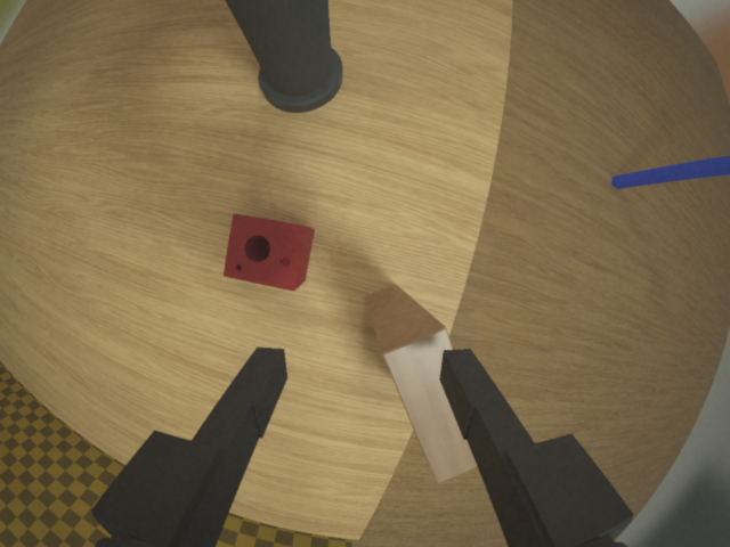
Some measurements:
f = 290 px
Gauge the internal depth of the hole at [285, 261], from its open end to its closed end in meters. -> around 0.003 meters
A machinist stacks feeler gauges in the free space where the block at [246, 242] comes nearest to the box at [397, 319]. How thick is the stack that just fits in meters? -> around 0.061 meters
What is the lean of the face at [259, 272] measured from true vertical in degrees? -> around 90°
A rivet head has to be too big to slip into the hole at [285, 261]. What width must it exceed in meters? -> around 0.008 meters
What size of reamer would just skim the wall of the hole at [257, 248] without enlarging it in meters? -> around 0.022 meters
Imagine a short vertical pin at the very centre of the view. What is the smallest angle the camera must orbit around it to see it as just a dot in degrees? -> around 7°
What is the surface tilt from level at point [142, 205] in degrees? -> around 0°
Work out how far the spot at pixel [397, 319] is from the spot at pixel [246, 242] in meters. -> around 0.132 meters
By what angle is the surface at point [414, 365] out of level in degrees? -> around 0°
